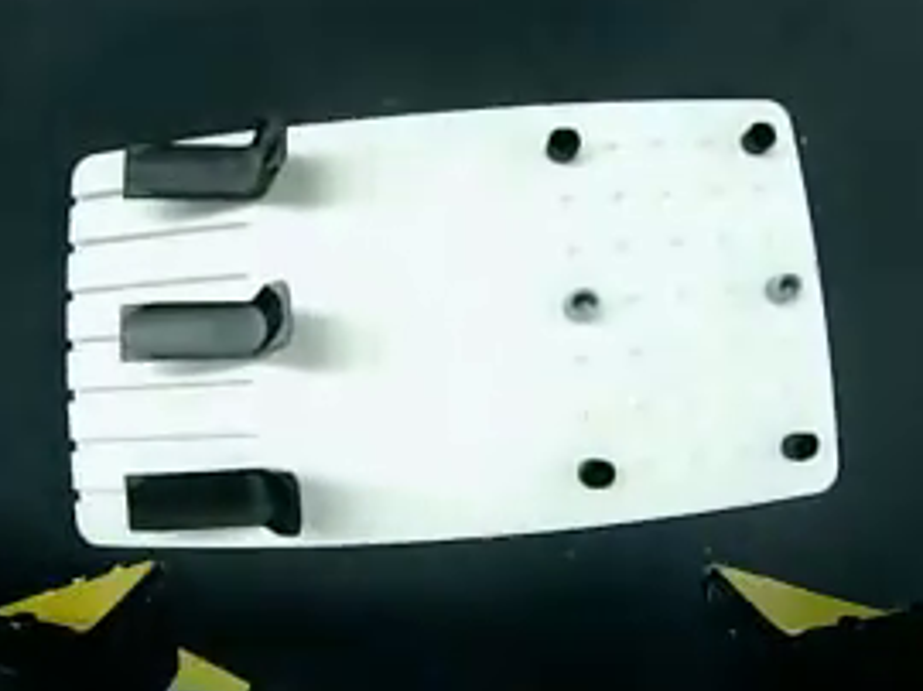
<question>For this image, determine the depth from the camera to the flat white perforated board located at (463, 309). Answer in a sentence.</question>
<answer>From the lens, the flat white perforated board located at (463, 309) is about 10.2 in away.</answer>
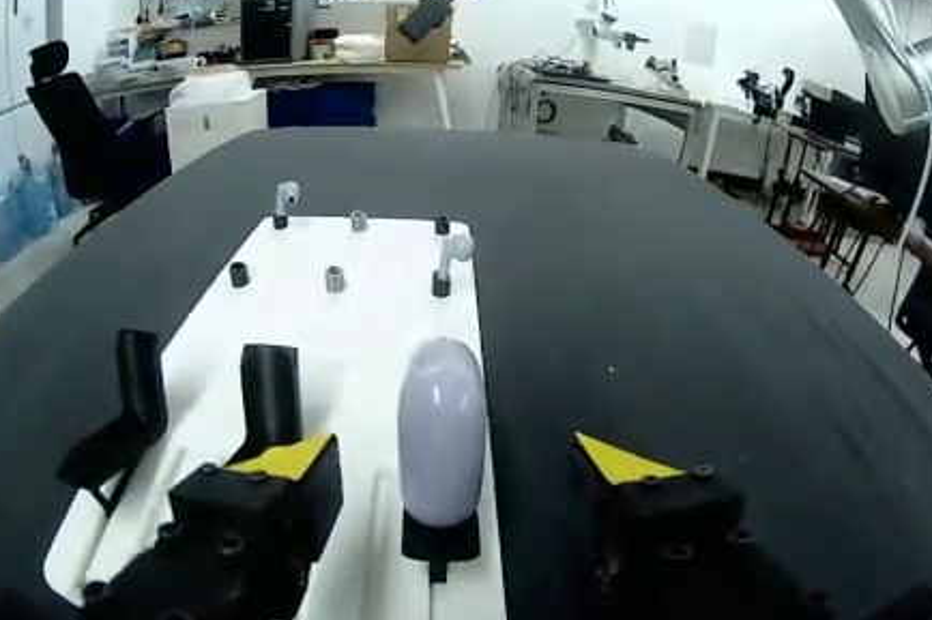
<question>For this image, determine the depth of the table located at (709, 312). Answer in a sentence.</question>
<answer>From the lens, the table located at (709, 312) is about 10.7 in away.</answer>
